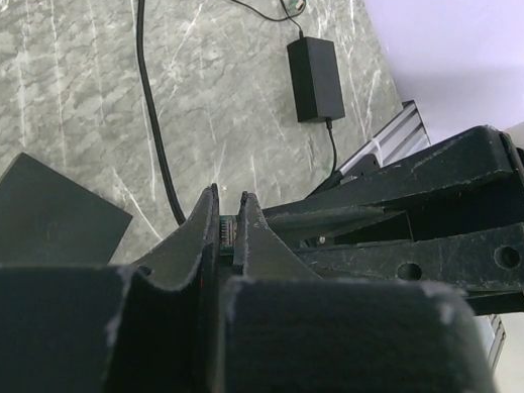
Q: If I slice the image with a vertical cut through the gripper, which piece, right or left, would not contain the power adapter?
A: left
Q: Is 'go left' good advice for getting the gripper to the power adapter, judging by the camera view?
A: no
